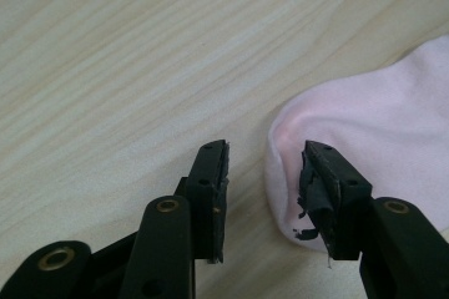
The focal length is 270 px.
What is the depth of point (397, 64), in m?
0.13
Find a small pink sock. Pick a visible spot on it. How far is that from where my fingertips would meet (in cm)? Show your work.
Where the fingertips would meet: at (265, 167), depth ≈ 11.4 cm
Small pink sock: at (409, 117), depth ≈ 10.9 cm
Forward = object depth - fingertip depth = 10.9 - 11.4 = -0.5 cm
Right of the fingertips ≈ 5.8 cm
Down from the fingertips ≈ -2.0 cm
Distance = √(forward² + right² + down²) = √((-0.5)² + 5.8² + (-2.0)²) = 6.2 cm
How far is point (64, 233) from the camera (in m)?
0.11
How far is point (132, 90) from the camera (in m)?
0.13
